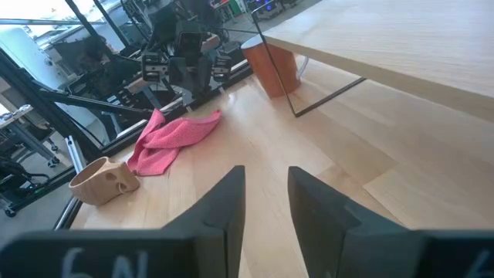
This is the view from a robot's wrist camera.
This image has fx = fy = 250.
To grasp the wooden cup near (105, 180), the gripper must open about 12 centimeters.
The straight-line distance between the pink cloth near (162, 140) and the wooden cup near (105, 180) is 13 centimeters.
